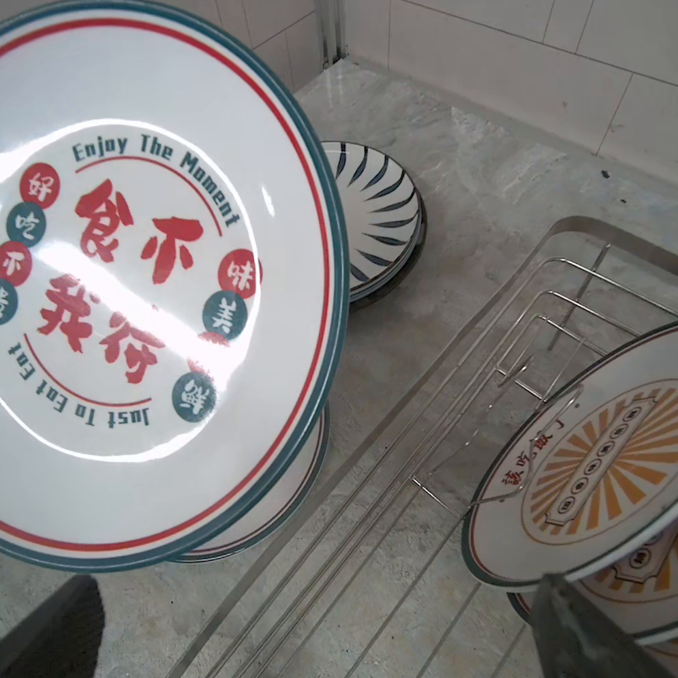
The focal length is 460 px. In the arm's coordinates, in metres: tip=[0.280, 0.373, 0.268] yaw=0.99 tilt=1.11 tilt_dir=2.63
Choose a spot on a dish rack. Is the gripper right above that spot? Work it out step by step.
Dish rack: at (358, 621)
Spot straight below the gripper: (362, 665)
Error right in the image ≈ -0.002 m
Error up in the image ≈ 0.023 m
Image right, in the arm's axes = (cos(yaw), sin(yaw)) = (cos(0.99), sin(0.99)) = (0.549, 0.836)
Image up, in the arm's axes = (-sin(yaw), cos(yaw)) = (-0.836, 0.549)
Move = error right × image right + error up × image up = -0.002 × (0.549, 0.836) + 0.023 × (-0.836, 0.549) = (-0.020, 0.011) m
Goal = tip + move = (0.280, 0.373) + (-0.020, 0.011) = (0.260, 0.384) m
Length of the move = √((-0.020)² + 0.011²) = 0.023 m
Lined up (within 0.02 m)? 0.023 ≥ 0.02, so no
